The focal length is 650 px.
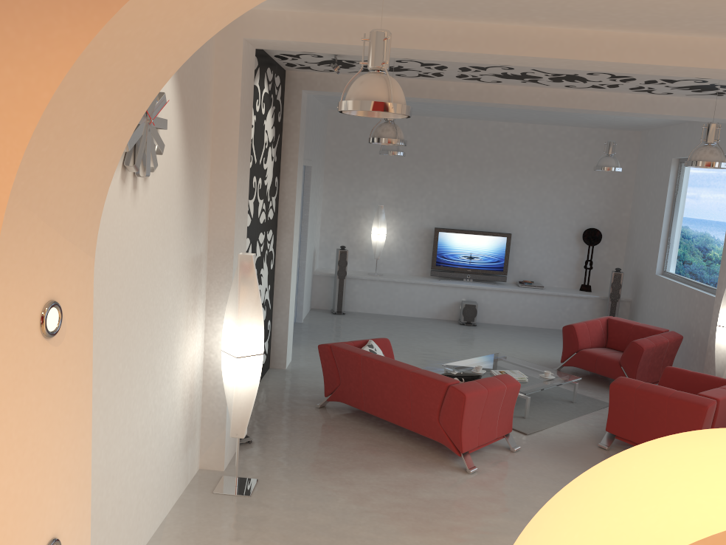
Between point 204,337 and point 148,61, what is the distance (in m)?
3.55

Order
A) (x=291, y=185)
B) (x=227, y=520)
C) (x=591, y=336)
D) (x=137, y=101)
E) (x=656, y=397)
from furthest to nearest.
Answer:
1. (x=591, y=336)
2. (x=291, y=185)
3. (x=656, y=397)
4. (x=227, y=520)
5. (x=137, y=101)

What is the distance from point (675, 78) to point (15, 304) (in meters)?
6.20

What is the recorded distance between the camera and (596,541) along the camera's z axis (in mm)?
1697

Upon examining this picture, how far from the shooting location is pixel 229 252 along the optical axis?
4.92m

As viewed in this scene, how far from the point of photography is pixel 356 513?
4.69 meters

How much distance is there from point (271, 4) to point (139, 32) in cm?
322

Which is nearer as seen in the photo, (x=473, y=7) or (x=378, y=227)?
(x=473, y=7)

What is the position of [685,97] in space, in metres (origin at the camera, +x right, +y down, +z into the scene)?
(3.56, -1.92, 7.23)

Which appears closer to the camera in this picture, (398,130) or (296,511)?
(296,511)

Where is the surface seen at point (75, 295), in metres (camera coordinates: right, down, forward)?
(-0.84, 0.07, 1.90)

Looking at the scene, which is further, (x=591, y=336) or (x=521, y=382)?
(x=591, y=336)

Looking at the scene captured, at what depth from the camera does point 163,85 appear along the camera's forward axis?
1900 millimetres

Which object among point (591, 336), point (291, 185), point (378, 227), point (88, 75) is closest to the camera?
point (88, 75)

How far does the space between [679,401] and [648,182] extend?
620 cm

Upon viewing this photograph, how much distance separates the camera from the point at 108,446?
11.2ft

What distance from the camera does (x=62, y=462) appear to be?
6.23 ft

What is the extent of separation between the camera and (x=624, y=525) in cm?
167

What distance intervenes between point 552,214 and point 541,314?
72.1 inches

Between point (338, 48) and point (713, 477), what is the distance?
13.0ft

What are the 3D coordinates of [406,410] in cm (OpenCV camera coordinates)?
(39, 123, 586)

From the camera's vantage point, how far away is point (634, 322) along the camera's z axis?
8.70 m

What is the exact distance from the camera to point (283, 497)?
4.84 m
